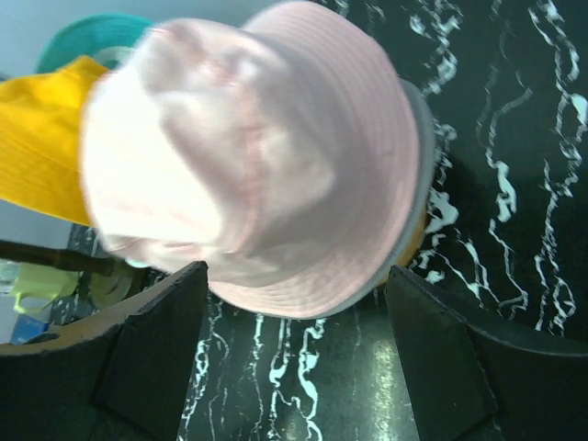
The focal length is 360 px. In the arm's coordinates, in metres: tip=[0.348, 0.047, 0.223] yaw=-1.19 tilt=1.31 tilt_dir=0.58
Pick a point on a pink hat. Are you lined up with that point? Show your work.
Pink hat: at (247, 156)
Spot straight below the gripper: (441, 318)
Error right in the image ~ -0.021 m
Error up in the image ~ 0.058 m
Image right, in the arm's axes = (cos(yaw), sin(yaw)) = (cos(-1.19), sin(-1.19)) = (0.372, -0.928)
Image up, in the arm's axes = (-sin(yaw), cos(yaw)) = (0.928, 0.372)
Move = error right * image right + error up * image up = -0.021 * (0.372, -0.928) + 0.058 * (0.928, 0.372) = (0.046, 0.041) m
New position = tip + move = (0.348, 0.047) + (0.046, 0.041) = (0.394, 0.088) m
Length of the move = sqrt(0.046**2 + 0.041**2) = 0.062 m
Lined up (within 0.02 m)? 0.062 >= 0.02, so no
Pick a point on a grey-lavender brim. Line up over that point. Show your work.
Grey-lavender brim: at (425, 156)
Spot straight below the gripper: (441, 318)
Error right in the image ~ 0.030 m, ignoring height (the point only appears left of the landing spot because of the viewpoint)
Error up in the image ~ 0.103 m
Image right, in the arm's axes = (cos(yaw), sin(yaw)) = (cos(-1.19), sin(-1.19)) = (0.372, -0.928)
Image up, in the arm's axes = (-sin(yaw), cos(yaw)) = (0.928, 0.372)
Move = error right * image right + error up * image up = 0.030 * (0.372, -0.928) + 0.103 * (0.928, 0.372) = (0.107, 0.010) m
New position = tip + move = (0.348, 0.047) + (0.107, 0.010) = (0.455, 0.057) m
Length of the move = sqrt(0.107**2 + 0.010**2) = 0.107 m
Already lined up (within 0.02 m)? 0.107 >= 0.02, so no
